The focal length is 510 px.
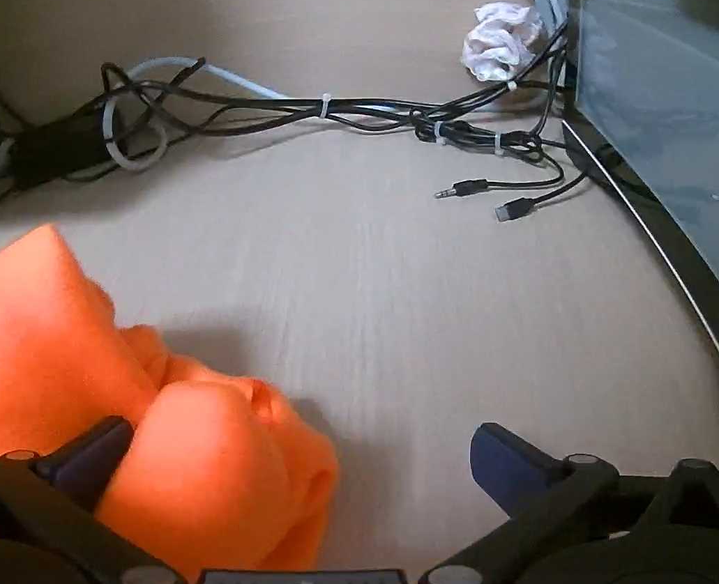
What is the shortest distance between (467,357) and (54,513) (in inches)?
7.45

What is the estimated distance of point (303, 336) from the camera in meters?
0.25

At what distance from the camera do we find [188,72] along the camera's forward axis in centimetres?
45.5

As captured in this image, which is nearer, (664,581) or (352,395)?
(664,581)

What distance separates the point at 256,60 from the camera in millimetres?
465

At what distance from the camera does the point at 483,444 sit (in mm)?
117

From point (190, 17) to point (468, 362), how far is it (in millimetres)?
408

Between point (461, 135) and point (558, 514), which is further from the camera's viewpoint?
point (461, 135)

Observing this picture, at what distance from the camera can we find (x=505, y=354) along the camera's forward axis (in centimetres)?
22.8

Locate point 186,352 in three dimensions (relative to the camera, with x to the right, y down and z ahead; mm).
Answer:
(-84, 30, 246)

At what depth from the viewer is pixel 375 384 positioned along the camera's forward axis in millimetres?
223

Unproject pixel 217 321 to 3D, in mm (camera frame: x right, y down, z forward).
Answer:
(-71, 15, 259)

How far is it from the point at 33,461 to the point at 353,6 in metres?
0.47

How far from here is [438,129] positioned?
387 mm

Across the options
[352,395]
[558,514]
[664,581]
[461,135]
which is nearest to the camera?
[664,581]

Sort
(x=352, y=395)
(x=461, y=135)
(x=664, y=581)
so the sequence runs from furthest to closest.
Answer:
1. (x=461, y=135)
2. (x=352, y=395)
3. (x=664, y=581)

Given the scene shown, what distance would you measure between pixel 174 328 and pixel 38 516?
7.95 inches

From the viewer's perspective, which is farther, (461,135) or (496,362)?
(461,135)

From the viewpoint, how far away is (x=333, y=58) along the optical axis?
18.35 inches

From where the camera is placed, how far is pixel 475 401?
211 millimetres

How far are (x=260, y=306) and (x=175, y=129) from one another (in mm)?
278

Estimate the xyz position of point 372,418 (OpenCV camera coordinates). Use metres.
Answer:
(0.005, 0.051, 0.210)

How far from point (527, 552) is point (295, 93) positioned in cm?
48.9
